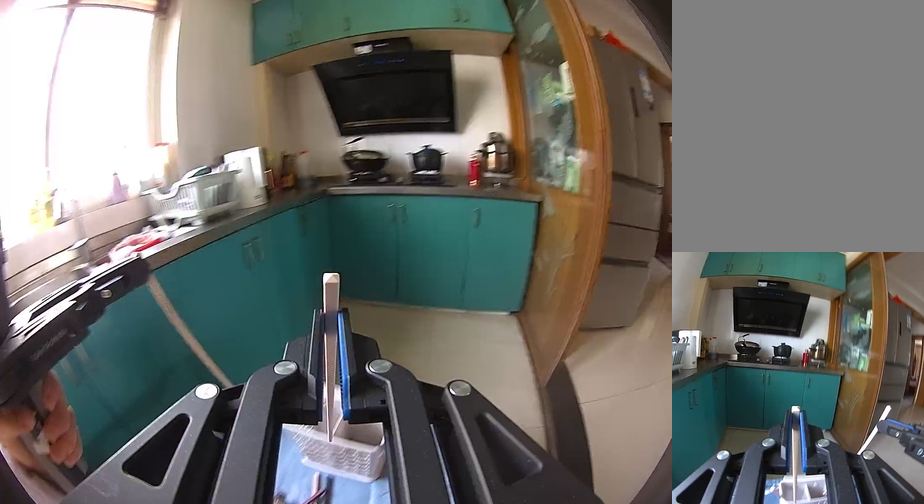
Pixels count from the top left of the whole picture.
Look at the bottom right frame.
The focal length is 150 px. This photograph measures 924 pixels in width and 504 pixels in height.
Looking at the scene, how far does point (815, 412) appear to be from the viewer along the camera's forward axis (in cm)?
168.0

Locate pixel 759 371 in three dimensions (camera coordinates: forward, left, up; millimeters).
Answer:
(1456, 392, 68)

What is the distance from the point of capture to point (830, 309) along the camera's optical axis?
1.998 metres

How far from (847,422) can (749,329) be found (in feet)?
5.334

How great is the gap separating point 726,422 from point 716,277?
170.7 cm

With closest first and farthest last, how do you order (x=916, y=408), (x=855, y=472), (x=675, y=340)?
(x=855, y=472)
(x=675, y=340)
(x=916, y=408)

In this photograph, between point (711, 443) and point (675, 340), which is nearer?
point (675, 340)

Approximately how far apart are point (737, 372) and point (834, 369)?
1.183 meters

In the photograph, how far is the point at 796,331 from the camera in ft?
6.116

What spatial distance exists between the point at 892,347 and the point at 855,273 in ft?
3.302

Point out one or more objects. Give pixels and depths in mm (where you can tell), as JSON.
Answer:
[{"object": "wok", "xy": [748, 347], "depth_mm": 1507}, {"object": "dark pot", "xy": [782, 350], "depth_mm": 1671}, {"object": "black range hood", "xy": [769, 314], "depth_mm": 1646}, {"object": "white utensil caddy", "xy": [803, 501], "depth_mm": 249}, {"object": "pale chopstick", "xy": [795, 454]}, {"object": "white kettle", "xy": [690, 349], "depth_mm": 743}]

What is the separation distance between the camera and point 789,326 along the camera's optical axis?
1807 mm

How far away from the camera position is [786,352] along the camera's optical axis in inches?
66.31

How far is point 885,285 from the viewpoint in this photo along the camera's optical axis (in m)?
0.891

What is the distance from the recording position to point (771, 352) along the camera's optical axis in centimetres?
192.2

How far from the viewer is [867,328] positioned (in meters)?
1.242

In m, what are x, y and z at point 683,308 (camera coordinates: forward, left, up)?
(1.038, 1.175, 0.714)
